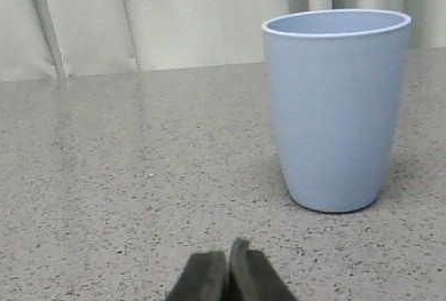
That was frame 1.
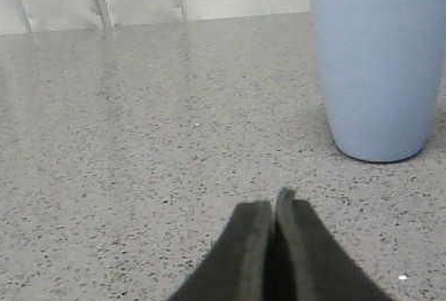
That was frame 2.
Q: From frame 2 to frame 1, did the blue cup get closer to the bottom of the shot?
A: Yes
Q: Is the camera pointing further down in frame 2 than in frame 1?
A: Yes
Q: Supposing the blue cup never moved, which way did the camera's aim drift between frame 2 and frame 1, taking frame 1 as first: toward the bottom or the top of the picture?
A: The bottom
